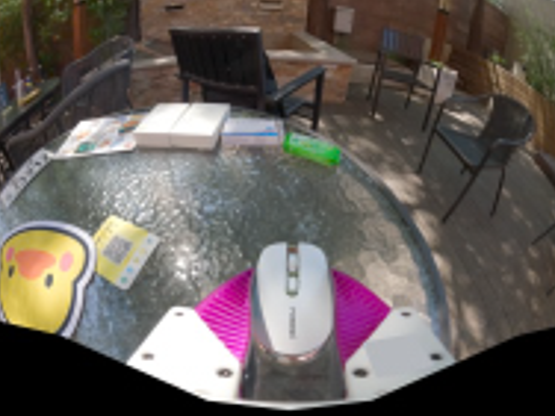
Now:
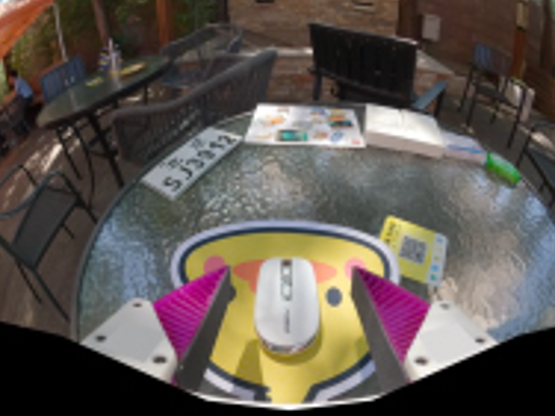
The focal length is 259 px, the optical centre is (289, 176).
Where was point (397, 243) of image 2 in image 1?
[105, 241]
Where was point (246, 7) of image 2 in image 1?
[156, 16]
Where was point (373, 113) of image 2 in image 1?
[156, 112]
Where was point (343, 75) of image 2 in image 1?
[202, 75]
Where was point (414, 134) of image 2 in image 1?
[185, 127]
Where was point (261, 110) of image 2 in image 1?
[80, 126]
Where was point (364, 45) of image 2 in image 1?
[212, 43]
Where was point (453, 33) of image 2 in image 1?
[368, 24]
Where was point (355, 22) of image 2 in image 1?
[263, 21]
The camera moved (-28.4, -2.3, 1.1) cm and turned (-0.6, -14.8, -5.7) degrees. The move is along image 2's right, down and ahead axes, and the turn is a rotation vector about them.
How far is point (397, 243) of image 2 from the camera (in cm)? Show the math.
In image 1: (105, 241)
Lens distortion: too large to triangulate
Depth ≈ 28.0 cm
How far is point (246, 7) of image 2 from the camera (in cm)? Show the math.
In image 1: (156, 16)
Lens distortion: too large to triangulate
Depth ≈ 328.4 cm
